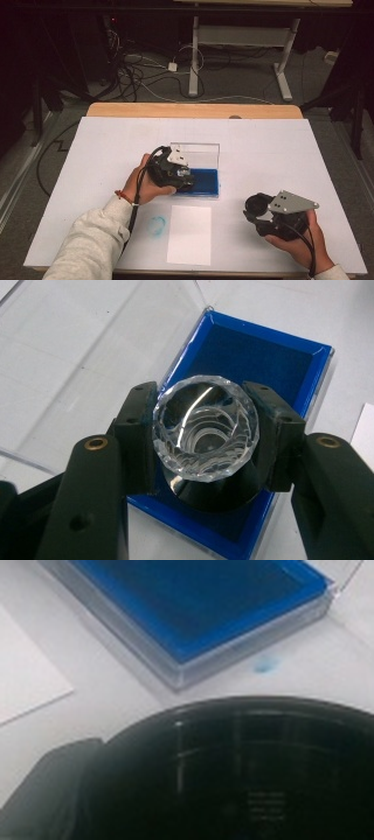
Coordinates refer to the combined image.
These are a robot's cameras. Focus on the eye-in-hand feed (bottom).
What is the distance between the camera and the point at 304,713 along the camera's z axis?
11.1 cm

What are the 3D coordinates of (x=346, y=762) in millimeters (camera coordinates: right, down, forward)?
(30, 12, 107)

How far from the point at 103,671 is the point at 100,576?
3.9 cm

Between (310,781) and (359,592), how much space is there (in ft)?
0.597

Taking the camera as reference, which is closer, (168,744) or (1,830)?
(1,830)

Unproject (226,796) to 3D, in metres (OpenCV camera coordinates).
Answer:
(0.008, 0.019, 0.107)

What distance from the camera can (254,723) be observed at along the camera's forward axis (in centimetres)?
11.2

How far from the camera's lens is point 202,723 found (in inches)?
4.34

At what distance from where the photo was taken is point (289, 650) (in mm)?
235

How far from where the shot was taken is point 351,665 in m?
0.233

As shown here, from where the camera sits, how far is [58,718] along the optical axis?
0.195 metres

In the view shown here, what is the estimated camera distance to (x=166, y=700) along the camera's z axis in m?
0.207

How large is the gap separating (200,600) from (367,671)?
7.4 centimetres

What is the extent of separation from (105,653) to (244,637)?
2.07 inches

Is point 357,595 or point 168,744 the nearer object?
point 168,744

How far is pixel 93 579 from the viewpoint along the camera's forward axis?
225mm

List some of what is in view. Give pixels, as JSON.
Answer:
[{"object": "round black cap", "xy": [270, 828]}]
